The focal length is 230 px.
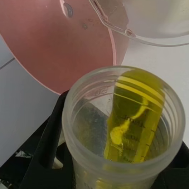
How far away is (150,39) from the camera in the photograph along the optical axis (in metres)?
0.248

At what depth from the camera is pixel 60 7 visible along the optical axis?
0.858ft

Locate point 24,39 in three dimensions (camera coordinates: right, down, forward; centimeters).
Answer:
(-8.1, -6.3, 26.7)

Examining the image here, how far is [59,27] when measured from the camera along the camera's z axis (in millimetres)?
275

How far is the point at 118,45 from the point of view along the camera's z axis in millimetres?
174

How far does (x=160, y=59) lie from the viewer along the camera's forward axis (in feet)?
0.832

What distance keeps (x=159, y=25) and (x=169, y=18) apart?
1.2 centimetres

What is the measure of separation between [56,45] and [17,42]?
0.046m

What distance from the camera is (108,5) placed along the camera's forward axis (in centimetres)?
12.5

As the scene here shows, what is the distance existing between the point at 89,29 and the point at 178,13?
0.095 m

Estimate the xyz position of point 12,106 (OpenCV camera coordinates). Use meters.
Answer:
(-0.181, 0.027, 0.507)

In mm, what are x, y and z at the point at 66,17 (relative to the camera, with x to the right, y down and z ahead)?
(-32, -88, 267)

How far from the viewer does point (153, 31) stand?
0.787ft

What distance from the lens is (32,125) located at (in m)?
0.671

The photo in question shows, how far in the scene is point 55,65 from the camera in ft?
0.898

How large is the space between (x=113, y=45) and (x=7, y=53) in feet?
0.923
